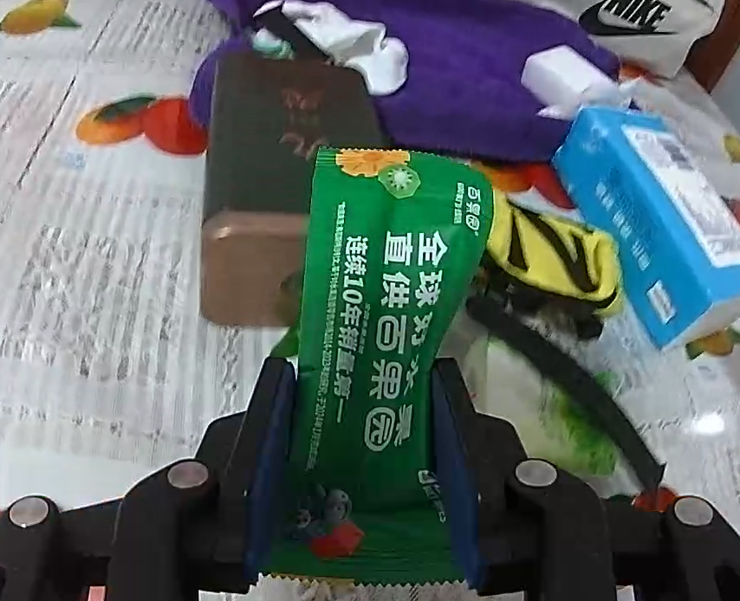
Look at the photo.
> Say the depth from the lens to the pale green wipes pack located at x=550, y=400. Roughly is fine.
21cm
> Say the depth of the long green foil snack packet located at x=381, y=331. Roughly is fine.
10cm
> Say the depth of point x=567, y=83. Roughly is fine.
36cm
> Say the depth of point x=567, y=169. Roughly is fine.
34cm
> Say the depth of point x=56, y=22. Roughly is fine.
31cm
